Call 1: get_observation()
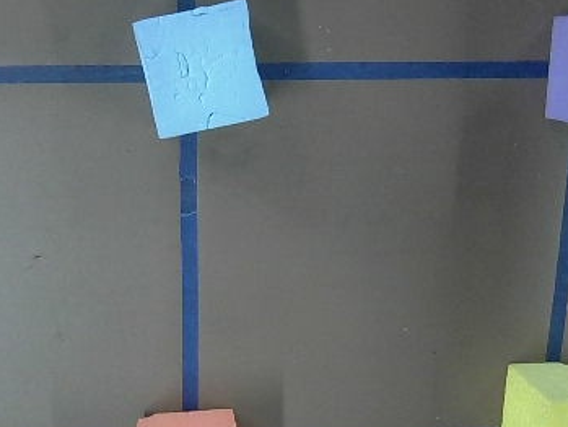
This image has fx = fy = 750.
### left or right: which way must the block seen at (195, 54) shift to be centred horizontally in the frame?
right

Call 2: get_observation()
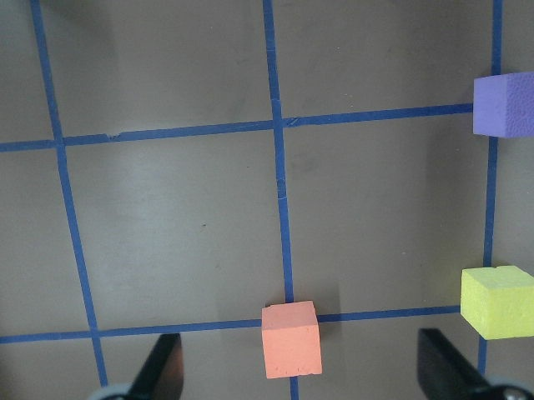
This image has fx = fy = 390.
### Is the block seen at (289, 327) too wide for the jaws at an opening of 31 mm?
yes

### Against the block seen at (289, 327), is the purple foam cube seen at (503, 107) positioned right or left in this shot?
right

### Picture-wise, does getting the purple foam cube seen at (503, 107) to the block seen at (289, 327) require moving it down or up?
down

